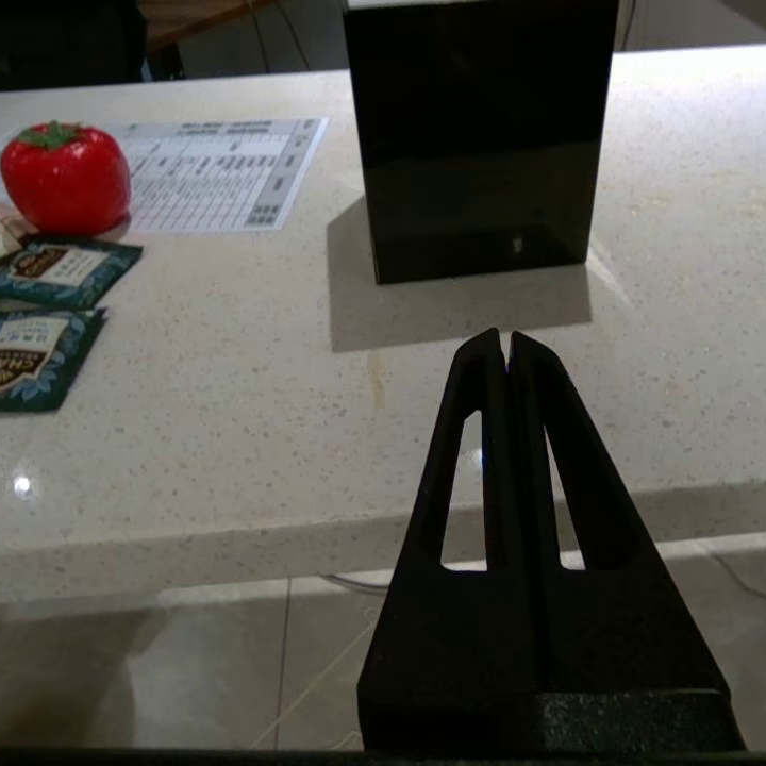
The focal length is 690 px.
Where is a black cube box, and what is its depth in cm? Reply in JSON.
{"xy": [480, 72], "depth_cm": 32.1}
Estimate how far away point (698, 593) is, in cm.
122.4
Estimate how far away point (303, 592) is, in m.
1.261
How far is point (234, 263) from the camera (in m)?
0.431
